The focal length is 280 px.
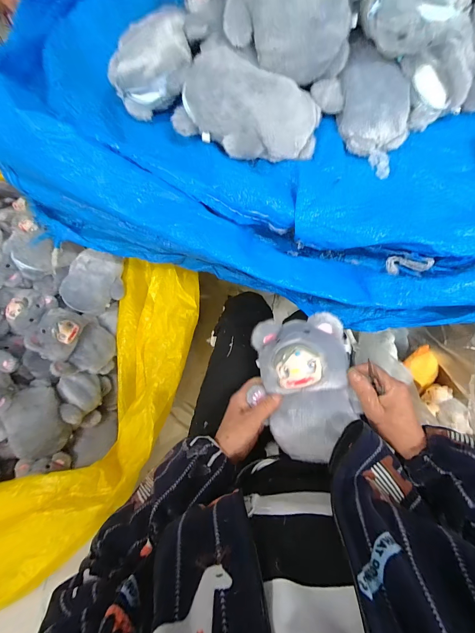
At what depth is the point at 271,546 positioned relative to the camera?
0.24 meters

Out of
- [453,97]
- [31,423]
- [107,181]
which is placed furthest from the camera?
[31,423]

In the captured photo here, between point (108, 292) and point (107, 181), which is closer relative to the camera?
point (107, 181)

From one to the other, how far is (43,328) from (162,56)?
591mm

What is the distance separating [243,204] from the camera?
39.5cm

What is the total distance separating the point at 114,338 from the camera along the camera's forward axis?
0.76 meters

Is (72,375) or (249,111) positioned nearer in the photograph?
(249,111)

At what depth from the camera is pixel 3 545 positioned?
0.52m

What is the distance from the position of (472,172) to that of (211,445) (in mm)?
537

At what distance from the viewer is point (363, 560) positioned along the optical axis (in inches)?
8.47

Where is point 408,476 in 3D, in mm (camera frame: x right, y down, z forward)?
(192, 180, 318)

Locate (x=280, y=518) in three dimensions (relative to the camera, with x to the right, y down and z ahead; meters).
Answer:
(0.039, 0.186, 0.260)

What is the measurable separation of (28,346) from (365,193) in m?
0.75

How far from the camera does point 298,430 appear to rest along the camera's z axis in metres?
0.37

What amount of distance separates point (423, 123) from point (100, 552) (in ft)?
2.34

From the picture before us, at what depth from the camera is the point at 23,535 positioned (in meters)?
0.51

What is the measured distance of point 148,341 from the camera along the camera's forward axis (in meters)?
0.76

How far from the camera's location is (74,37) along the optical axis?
0.48 m

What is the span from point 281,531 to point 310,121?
495 millimetres

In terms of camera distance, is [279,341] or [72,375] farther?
[72,375]

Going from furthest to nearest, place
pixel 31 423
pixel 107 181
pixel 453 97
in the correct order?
1. pixel 31 423
2. pixel 453 97
3. pixel 107 181

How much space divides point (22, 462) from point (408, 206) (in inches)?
35.61

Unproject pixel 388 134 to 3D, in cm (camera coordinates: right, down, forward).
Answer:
(21.4, -25.8, 40.0)
